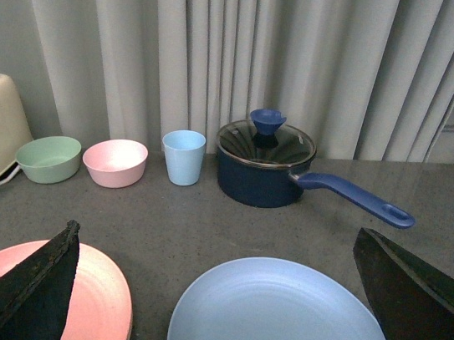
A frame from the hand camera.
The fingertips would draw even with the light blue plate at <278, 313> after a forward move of 0.165m.
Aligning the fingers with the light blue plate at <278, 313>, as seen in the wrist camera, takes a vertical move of 0.269m down.
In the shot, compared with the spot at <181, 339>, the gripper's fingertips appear higher.
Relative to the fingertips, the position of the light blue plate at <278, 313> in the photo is lower.
